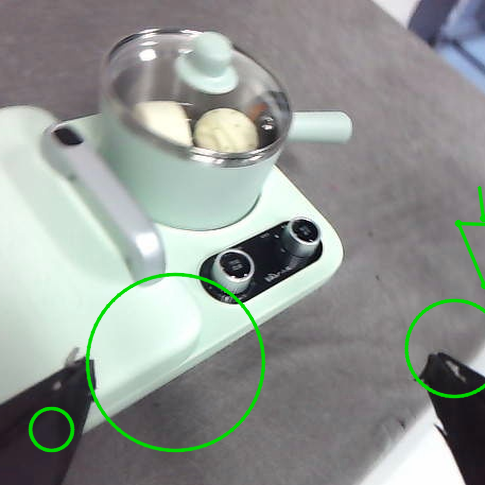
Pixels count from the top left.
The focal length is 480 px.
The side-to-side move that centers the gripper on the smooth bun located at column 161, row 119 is 81 millimeters left.
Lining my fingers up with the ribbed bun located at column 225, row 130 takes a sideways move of 31 millimeters left.
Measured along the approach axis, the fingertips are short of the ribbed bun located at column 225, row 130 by 292 millimeters.
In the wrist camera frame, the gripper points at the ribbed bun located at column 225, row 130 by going up.
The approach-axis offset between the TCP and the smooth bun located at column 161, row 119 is 292 millimeters.
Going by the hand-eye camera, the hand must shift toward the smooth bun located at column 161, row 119 up.
